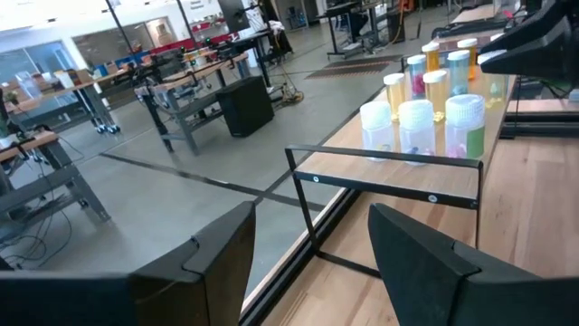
Q: What distance is the spot at (162,301) from the camera at? A rough figure will do.
A: 4 cm.
Q: What distance is the spot at (295,14) from the camera at? A rough figure will do.
A: 507 cm.
Q: What distance is the spot at (227,22) from the camera at? A rough figure will do.
A: 383 cm.
Q: What distance is the spot at (158,57) from the camera at? A rough figure will do.
A: 330 cm.
